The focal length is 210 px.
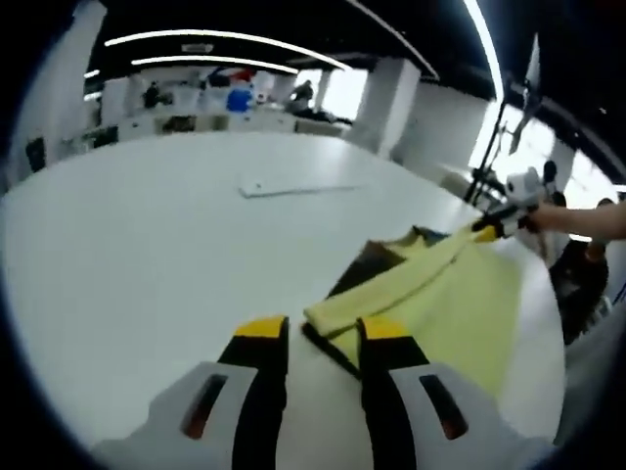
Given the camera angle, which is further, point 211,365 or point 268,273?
point 268,273

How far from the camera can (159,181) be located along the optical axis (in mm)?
275

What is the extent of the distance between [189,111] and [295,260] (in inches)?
85.09

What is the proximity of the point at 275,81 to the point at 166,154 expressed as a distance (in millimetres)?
6294

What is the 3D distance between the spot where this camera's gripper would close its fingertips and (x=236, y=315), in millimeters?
64

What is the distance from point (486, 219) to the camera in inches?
13.22

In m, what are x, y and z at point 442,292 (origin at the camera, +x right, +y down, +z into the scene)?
(0.136, 0.068, 0.197)

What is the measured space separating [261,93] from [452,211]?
594.2cm

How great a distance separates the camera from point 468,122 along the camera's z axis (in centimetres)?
306.5

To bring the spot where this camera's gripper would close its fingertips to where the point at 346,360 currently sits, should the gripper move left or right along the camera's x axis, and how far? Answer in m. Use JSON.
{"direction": "right", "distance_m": 0.021}

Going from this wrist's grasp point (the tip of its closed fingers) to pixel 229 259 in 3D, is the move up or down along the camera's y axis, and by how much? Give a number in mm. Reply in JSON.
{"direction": "up", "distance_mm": 23}

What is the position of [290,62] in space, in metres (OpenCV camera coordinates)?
(-0.947, -5.141, 4.740)

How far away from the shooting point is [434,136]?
3679mm

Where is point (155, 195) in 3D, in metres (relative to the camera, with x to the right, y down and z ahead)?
(-0.253, -0.054, 0.238)

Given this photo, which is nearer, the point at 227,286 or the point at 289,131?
the point at 227,286

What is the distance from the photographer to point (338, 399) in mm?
100

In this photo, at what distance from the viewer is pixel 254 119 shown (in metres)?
1.889

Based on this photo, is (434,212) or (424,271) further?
(434,212)

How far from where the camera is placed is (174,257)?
164mm

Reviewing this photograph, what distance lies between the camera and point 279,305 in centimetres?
15.6

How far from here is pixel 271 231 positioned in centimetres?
23.7

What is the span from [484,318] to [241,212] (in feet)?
1.100

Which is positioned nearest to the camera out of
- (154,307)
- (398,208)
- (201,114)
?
(154,307)

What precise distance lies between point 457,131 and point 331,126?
2910mm

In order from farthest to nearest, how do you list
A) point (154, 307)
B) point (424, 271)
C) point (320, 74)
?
1. point (320, 74)
2. point (424, 271)
3. point (154, 307)

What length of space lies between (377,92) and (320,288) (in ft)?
15.132

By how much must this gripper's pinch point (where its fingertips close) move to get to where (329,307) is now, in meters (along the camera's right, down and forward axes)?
(0.009, 0.008, 0.027)
